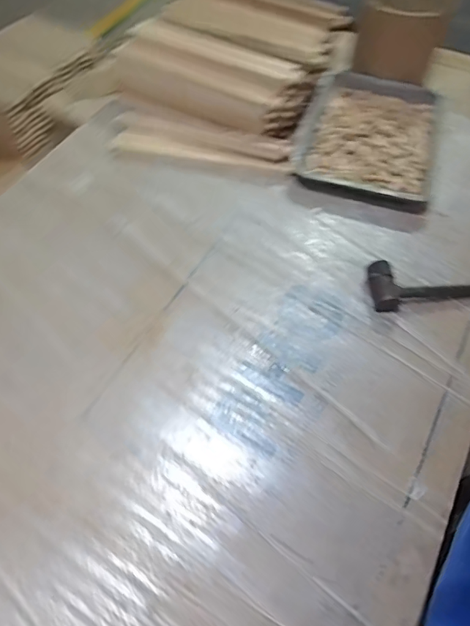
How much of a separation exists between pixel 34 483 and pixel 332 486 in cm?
43.4

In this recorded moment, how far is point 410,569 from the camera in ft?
2.05

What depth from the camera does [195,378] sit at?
0.77 metres

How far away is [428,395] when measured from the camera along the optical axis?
0.74 meters

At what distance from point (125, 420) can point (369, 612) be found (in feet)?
1.41

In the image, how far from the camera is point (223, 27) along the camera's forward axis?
3.516 ft

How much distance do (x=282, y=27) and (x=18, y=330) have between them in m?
0.90

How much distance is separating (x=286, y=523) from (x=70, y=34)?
2.04 m

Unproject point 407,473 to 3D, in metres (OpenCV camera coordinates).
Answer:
(0.258, 0.240, 0.686)

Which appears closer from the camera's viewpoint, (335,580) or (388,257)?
(335,580)

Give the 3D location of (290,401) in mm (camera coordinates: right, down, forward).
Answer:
(90, 142, 741)

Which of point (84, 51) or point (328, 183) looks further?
point (84, 51)

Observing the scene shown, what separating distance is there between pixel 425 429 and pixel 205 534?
1.206ft

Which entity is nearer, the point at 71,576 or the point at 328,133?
the point at 71,576

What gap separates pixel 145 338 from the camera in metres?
0.81

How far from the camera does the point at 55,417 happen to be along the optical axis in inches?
28.52

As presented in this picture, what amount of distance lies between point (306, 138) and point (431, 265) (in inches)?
17.32

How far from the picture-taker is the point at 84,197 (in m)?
0.96

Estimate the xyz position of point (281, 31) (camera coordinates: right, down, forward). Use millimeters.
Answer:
(112, -668, 1069)

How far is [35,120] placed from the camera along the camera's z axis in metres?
1.87

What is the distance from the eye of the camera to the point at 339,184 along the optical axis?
933mm

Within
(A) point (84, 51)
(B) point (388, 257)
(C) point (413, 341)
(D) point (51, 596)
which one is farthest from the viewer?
(A) point (84, 51)

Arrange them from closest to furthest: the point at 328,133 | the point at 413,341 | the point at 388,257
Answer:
the point at 413,341
the point at 388,257
the point at 328,133
